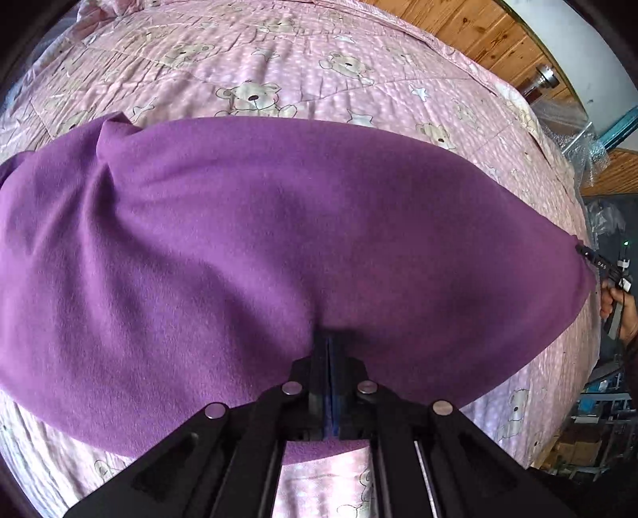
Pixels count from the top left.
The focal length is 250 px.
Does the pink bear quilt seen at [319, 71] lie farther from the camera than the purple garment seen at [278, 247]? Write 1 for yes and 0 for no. 1
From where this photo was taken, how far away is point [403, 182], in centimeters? approximately 13.6 centimeters
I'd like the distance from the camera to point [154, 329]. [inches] approximately 3.9 inches
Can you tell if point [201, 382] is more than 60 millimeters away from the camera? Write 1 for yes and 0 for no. 1
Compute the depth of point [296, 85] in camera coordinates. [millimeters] approximately 161 millimeters
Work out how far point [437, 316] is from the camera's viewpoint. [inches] approximately 5.3 inches
